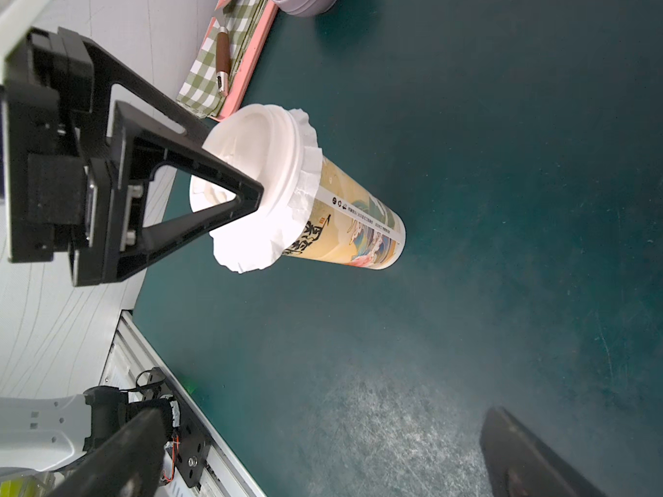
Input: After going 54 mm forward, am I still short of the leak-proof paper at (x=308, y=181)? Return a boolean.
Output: True
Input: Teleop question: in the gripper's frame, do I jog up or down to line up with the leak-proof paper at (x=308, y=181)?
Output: Up
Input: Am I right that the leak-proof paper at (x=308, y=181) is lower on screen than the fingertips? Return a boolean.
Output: False
